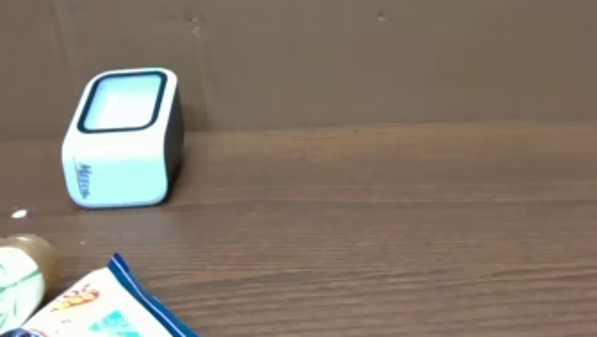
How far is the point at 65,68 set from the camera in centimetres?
64.7

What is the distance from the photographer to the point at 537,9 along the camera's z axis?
22.36 inches

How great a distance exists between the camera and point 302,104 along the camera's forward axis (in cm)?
64.1

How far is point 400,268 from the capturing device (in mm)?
408

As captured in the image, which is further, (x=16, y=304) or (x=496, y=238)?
(x=496, y=238)

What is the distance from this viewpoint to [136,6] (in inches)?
23.81

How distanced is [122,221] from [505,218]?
0.315 m

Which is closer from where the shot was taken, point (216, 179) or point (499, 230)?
point (499, 230)

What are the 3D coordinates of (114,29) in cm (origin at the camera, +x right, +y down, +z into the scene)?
(-19.6, -14.9, 62.0)

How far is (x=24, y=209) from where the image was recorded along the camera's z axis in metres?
0.528

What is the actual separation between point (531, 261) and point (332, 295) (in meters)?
0.143

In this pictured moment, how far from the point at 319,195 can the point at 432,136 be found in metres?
0.162

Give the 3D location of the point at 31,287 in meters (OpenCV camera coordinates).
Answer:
(-0.167, 0.075, 0.369)

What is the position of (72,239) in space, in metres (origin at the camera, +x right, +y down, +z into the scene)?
(-0.183, 0.057, 0.475)

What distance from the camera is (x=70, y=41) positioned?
631mm

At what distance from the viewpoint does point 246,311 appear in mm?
381

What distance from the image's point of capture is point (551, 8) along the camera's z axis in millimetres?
566

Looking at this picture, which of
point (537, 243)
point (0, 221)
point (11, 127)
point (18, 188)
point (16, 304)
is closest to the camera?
point (16, 304)

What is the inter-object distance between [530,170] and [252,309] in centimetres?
28.9

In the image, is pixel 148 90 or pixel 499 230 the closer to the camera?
pixel 499 230

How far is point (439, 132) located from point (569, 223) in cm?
19.3

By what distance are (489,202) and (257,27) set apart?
0.972 feet

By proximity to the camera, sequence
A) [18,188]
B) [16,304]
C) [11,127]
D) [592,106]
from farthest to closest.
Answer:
[11,127] > [592,106] > [18,188] > [16,304]
